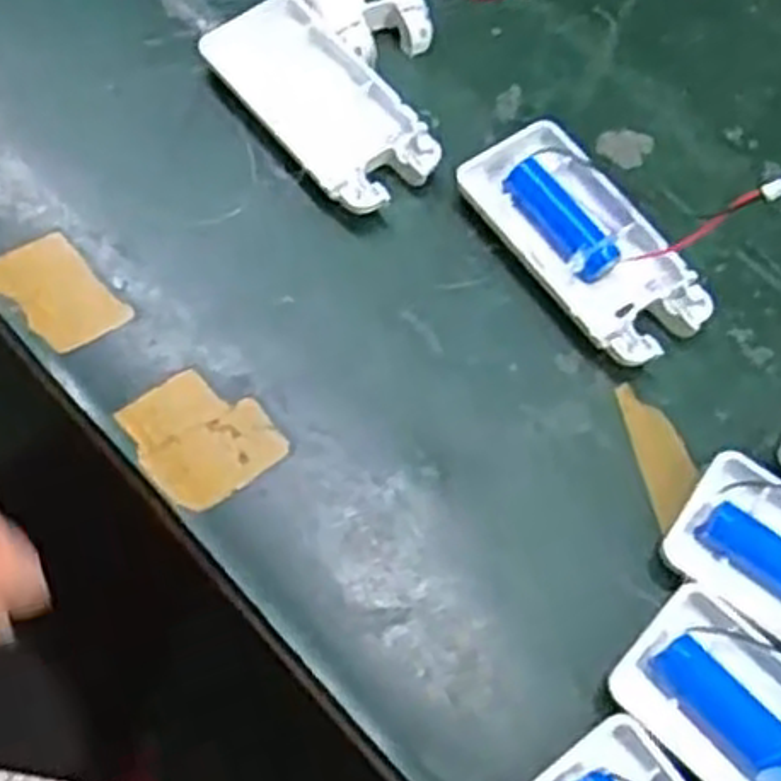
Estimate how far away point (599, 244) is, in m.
0.382
